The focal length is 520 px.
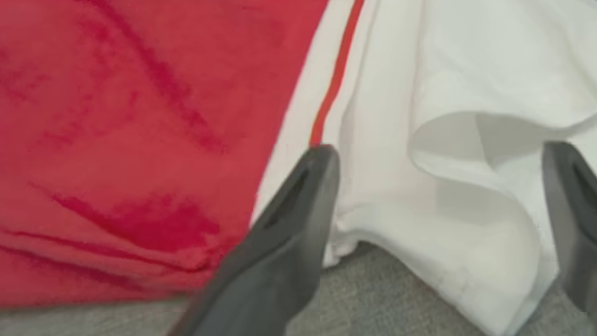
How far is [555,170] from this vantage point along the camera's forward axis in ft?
0.29

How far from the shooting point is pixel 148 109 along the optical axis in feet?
0.56

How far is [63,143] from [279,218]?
0.10 meters

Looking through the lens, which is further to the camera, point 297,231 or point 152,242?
point 152,242

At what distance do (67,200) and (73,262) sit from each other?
19mm

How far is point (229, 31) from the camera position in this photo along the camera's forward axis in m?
0.17

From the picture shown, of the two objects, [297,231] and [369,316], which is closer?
[297,231]

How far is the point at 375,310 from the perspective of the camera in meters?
0.12

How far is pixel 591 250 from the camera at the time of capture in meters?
0.07

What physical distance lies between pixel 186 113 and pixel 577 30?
11.9 centimetres

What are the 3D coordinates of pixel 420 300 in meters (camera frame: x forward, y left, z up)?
(0.121, -0.029, -0.031)

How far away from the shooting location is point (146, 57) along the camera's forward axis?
0.18m

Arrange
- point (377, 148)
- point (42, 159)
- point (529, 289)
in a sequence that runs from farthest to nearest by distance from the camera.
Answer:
1. point (42, 159)
2. point (377, 148)
3. point (529, 289)

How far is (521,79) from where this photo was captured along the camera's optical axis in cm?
12.8

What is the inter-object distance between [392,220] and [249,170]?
44 millimetres

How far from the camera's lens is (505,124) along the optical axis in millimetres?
125

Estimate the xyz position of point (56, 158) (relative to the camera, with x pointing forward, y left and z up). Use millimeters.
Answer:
(168, 68, 3)

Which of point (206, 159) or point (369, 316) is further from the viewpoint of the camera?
point (206, 159)

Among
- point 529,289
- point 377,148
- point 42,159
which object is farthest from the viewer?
point 42,159

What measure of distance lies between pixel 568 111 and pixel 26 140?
15.8 cm

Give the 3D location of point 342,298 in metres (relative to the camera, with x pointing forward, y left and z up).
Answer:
(0.127, -0.011, -0.031)

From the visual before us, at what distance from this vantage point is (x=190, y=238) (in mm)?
142

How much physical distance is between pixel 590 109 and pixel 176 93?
0.397 feet
